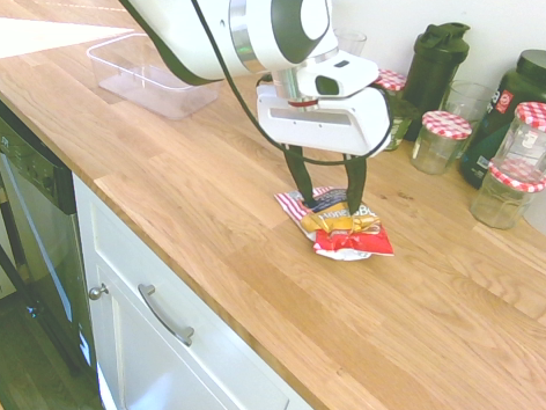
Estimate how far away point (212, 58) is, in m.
0.475
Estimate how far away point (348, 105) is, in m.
0.511
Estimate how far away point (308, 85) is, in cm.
53.0
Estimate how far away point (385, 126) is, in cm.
52.9
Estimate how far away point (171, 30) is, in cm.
47.3
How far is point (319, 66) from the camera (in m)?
0.527
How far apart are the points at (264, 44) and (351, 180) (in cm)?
23.1
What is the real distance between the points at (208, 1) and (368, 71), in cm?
19.6
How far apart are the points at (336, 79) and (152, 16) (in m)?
0.211
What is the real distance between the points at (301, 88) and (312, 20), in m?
0.099
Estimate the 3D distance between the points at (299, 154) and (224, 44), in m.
0.243
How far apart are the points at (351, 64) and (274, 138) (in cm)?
16.5
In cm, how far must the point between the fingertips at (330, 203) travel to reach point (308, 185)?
4.4
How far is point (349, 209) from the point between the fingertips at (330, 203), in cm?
4.7
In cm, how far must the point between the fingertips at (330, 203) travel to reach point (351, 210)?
4.8
